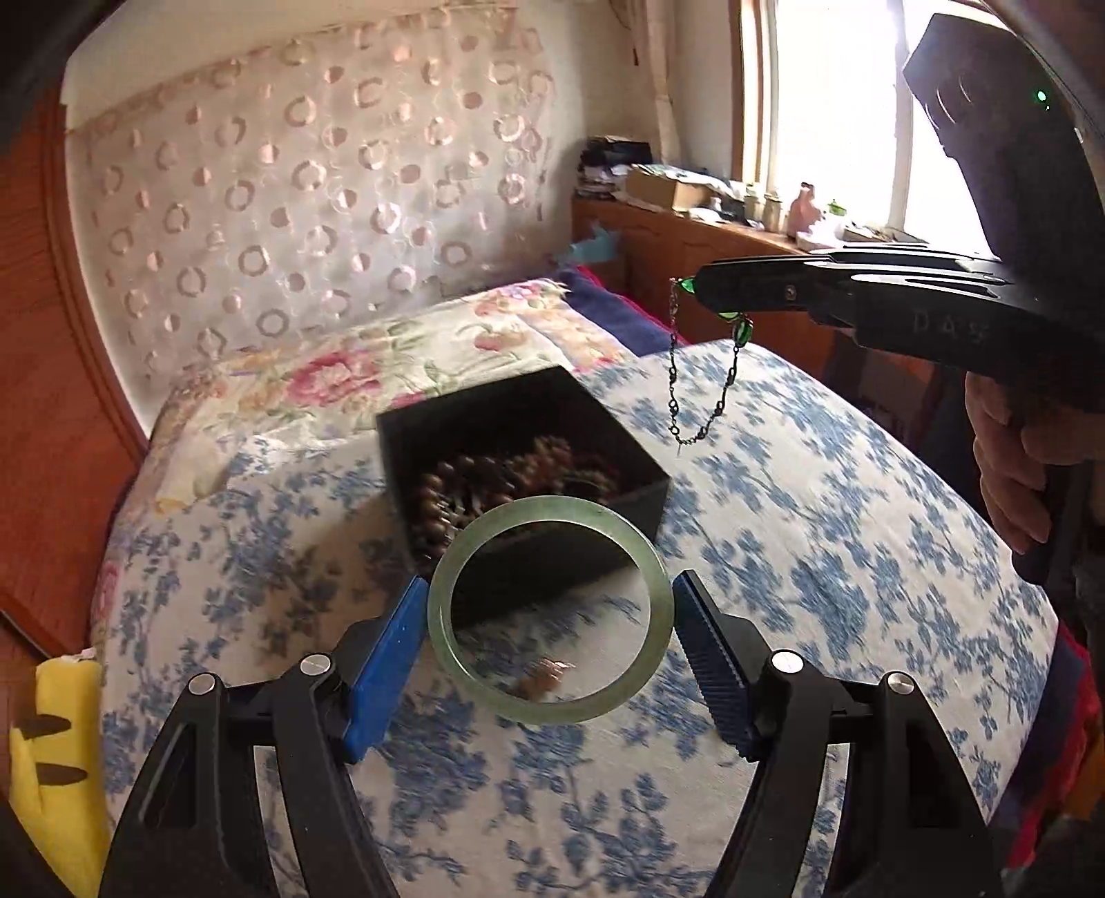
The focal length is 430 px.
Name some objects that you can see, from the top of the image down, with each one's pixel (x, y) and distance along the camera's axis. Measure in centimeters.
- cardboard box: [652, 187], 147.0 cm
- pink figurine: [804, 213], 111.6 cm
- wooden cabinet: [657, 248], 158.4 cm
- floral quilt: [317, 392], 93.6 cm
- black box: [513, 571], 18.7 cm
- small pink-brown object: [545, 675], 18.3 cm

